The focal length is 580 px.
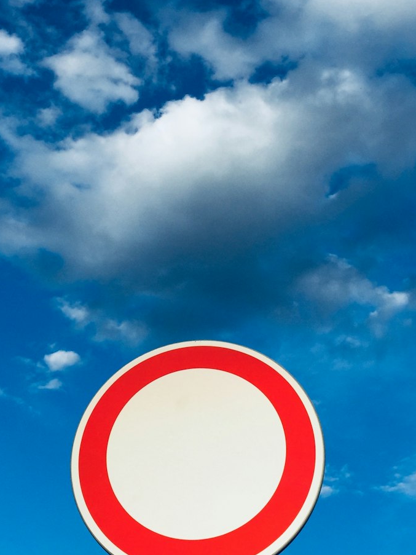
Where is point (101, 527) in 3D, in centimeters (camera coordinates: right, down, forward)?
(-33, 79, 182)

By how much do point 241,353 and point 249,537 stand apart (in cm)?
62

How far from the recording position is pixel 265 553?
1.70 metres

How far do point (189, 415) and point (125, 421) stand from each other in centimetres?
23

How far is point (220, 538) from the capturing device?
1.75 meters

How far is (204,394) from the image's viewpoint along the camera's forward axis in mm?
2023

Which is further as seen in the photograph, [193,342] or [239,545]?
[193,342]

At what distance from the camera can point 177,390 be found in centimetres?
205

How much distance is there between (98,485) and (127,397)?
0.31 meters

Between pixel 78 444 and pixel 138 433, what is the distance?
22 cm

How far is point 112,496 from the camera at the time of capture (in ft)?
6.15

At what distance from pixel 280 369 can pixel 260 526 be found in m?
0.53

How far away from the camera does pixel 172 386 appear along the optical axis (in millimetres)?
2065

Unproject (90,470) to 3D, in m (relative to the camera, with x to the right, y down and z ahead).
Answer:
(-0.40, 0.65, 1.94)

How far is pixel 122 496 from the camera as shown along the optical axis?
6.11ft

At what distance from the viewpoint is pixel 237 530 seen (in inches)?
69.2

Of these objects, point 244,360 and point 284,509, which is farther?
point 244,360

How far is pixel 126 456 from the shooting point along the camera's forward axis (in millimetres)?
1935

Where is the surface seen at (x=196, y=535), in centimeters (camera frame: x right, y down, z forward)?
(-3, 78, 175)

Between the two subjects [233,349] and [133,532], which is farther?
[233,349]

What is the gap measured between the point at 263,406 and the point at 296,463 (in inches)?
8.4
